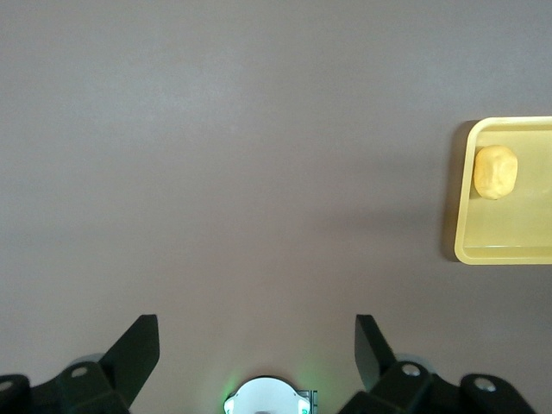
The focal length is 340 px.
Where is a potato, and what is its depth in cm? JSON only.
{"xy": [494, 171], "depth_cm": 55.1}
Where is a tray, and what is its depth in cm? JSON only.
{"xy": [501, 252], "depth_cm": 62.6}
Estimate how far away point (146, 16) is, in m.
0.558
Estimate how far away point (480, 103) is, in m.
0.566
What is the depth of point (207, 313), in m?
0.703
